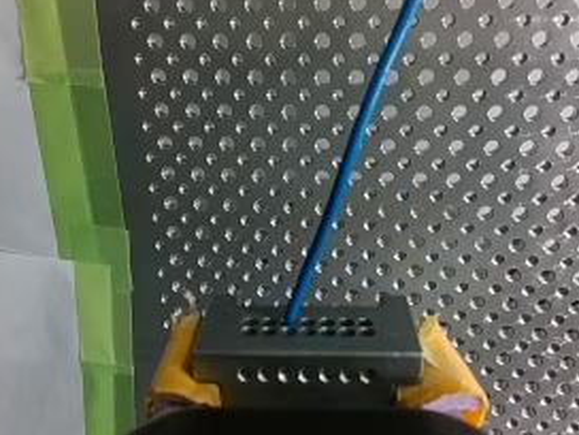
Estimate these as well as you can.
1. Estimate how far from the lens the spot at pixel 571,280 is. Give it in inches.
15.5 inches
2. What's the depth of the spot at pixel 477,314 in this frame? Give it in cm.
41.1 centimetres
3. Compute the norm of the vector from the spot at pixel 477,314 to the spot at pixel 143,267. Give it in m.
0.225 metres
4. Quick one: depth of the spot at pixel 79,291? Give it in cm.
45.3 centimetres
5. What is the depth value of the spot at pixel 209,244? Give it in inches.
16.7 inches
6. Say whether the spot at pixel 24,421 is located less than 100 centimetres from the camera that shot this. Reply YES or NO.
YES
